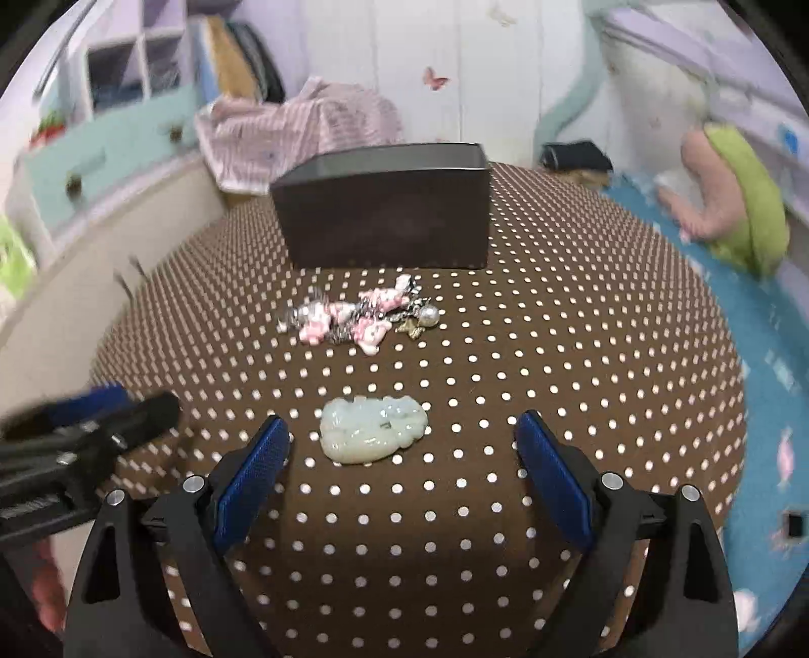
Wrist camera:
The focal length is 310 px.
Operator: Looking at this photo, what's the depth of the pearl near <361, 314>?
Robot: 0.166 m
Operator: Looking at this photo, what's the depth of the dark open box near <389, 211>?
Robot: 0.181 m
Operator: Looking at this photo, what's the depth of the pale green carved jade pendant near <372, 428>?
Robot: 0.115 m
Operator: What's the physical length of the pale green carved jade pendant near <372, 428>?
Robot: 0.042 m
